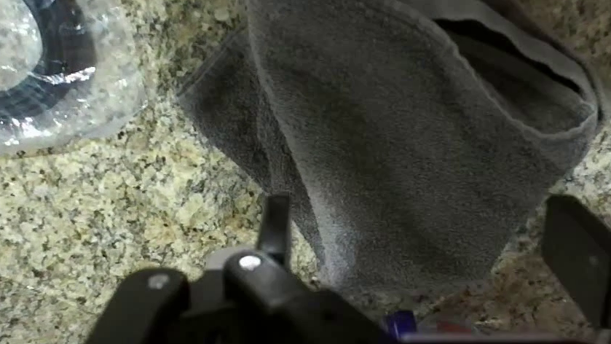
Operator: Is the camera more than 0.16 m away from pixel <596, 204>?
Options: Yes | No
Robot: Yes
Operator: Depth to pixel <229, 176>, please.
Options: 1.68 m | 0.83 m | 0.41 m | 3.40 m
Robot: 0.41 m
Operator: Would you say pixel <403, 202> sits under 0.2 m away from the camera?
Options: No | Yes
Robot: No
Operator: What is the Euclidean distance between pixel <205, 12> and pixel <439, 129>?
Options: 0.34 m | 0.17 m | 0.66 m | 0.09 m
Robot: 0.17 m
Operator: How far is pixel <403, 202> away from pixel <356, 238>?
Options: 0.08 m | 0.06 m | 0.04 m | 0.11 m
Robot: 0.04 m
Operator: Estimate the distance from the camera to pixel <356, 238>.
Options: 0.36 m | 0.78 m
Robot: 0.36 m
Operator: Checking: how far is pixel <205, 12> from my camera right now?
Options: 0.06 m | 0.19 m | 0.10 m | 0.36 m
Robot: 0.36 m
Operator: Report the depth value at pixel <353, 320>.
Options: 0.06 m | 0.09 m
Robot: 0.09 m
